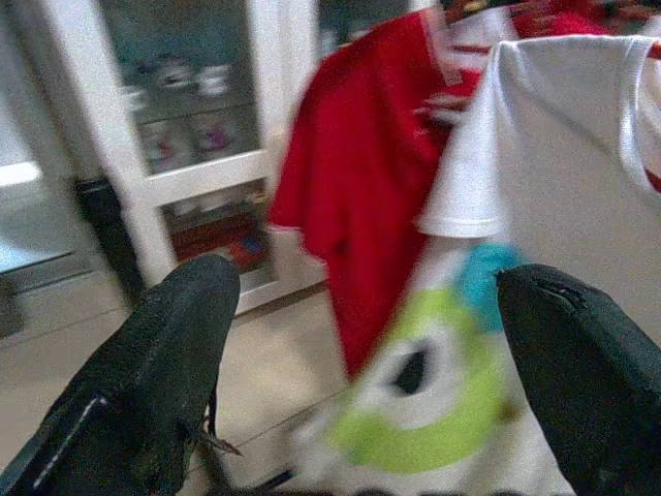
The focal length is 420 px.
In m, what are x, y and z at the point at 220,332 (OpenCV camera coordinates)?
(-0.025, 0.018, 0.087)

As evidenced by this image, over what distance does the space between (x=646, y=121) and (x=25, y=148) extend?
1.181 m

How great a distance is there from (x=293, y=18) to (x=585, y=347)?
84.1 cm

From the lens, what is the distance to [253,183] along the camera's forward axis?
92.3cm

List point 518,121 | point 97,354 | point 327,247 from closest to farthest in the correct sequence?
point 97,354 < point 518,121 < point 327,247

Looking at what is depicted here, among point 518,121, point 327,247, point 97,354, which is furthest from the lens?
point 327,247

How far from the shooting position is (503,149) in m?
0.364

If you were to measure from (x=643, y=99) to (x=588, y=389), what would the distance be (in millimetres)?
284

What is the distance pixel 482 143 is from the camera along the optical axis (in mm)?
365

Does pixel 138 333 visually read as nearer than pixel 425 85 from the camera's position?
Yes

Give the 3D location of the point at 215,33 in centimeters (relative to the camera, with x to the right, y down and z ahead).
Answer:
(-22.9, -39.9, 77.7)

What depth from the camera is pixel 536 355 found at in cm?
8.4

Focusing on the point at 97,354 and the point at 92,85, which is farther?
the point at 92,85

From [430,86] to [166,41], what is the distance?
584 mm

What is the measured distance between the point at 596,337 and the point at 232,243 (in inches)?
40.10

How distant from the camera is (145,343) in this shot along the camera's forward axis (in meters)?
0.064

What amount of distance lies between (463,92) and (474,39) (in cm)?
4.9

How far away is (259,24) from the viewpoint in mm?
756

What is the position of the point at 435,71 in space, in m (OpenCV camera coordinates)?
(0.091, -0.164, 0.392)

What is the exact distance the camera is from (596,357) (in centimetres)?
6.7

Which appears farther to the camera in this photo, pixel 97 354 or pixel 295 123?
pixel 295 123

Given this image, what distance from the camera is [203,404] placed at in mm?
74

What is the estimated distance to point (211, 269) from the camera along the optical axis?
9.0cm
